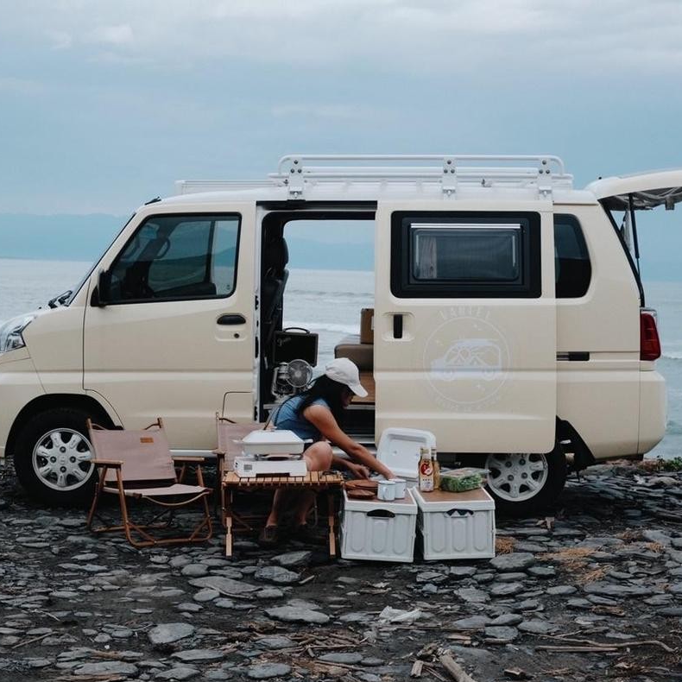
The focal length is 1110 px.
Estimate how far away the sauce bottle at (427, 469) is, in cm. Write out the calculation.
Opposite edges: (429, 447), (427, 492)
True span ≈ 29.8 cm
Apparent span = √((429 - 427)² + (492 - 447)²) = 45 px
Depth = focal length × true span / apparent span = 1110 × 29.8 / 45 = 735.1 cm
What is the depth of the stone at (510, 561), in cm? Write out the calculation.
Opposite edges: (490, 563), (536, 560)
True span ≈ 29.4 cm
Apparent span = √((536 - 490)² + (563 - 560)²) = 46 px
Depth = focal length × true span / apparent span = 1110 × 29.4 / 46 = 709.4 cm
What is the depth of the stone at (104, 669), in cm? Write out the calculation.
Opposite edges: (75, 668), (137, 668)
True span ≈ 28.7 cm
Apparent span = 137 - 75 = 62 px
Depth = focal length × true span / apparent span = 1110 × 28.7 / 62 = 513.8 cm
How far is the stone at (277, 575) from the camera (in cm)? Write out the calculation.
Opposite edges: (256, 570), (300, 580)
True span ≈ 26.9 cm
Apparent span = √((300 - 256)² + (580 - 570)²) = 45 px
Depth = focal length × true span / apparent span = 1110 × 26.9 / 45 = 663.5 cm
